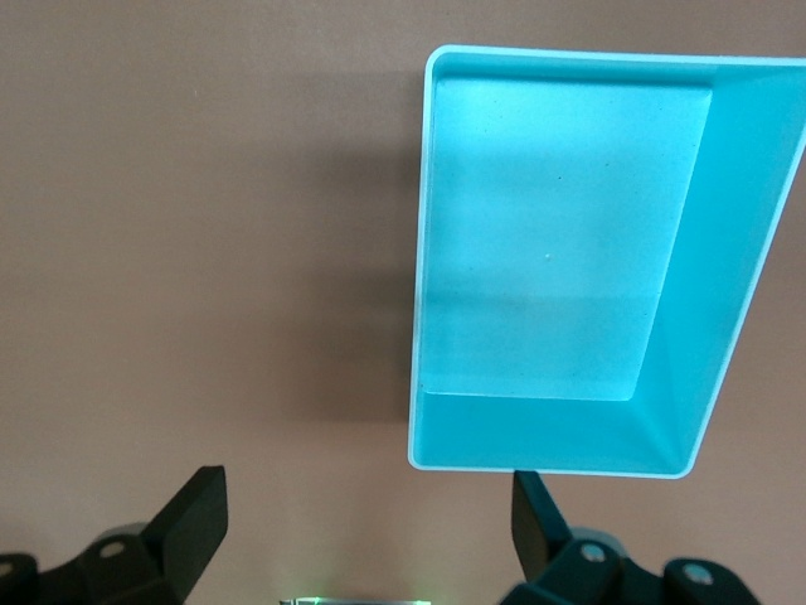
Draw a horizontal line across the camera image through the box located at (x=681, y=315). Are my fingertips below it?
Yes.

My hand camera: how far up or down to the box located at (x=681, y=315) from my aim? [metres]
Estimate: 0.020 metres up.

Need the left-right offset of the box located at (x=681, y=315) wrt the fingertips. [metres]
0.253 metres to the right or so.

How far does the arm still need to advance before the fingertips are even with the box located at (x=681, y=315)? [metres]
Estimated 0.258 metres.

